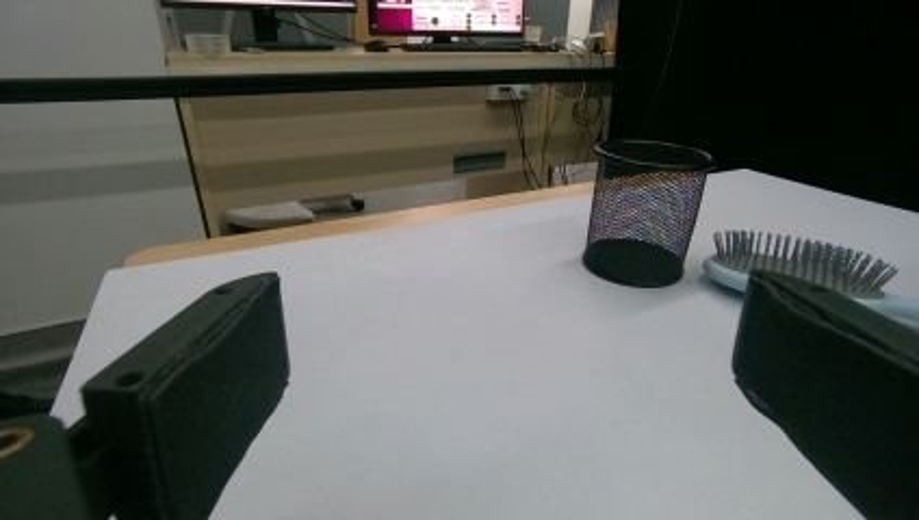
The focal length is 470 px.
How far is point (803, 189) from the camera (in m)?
0.62
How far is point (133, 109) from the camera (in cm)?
115.4
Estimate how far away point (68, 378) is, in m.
0.26
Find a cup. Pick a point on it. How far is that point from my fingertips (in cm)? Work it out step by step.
Where the fingertips would meet: pixel (500, 291), depth ≈ 11.4 cm
Cup: pixel (653, 172), depth ≈ 33.0 cm
Forward = object depth − fingertip depth = 33.0 − 11.4 = 21.6 cm
Right of the fingertips ≈ 12.6 cm
Down from the fingertips ≈ -6.9 cm
Straight-line distance = √(forward² + right² + down²) = √(21.6² + 12.6² + (-6.9)²) = 25.9 cm
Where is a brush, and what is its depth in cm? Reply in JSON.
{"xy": [831, 265], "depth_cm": 34.8}
